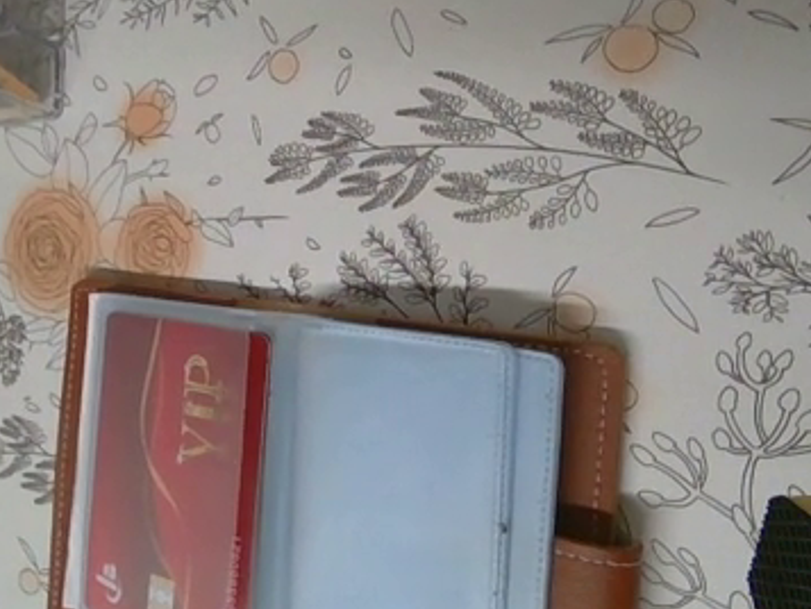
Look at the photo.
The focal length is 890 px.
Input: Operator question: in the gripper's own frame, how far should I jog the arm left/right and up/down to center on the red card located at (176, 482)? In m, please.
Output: Move the gripper 0.037 m to the left and 0.095 m down.
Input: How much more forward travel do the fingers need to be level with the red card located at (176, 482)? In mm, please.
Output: Close to 115 mm.
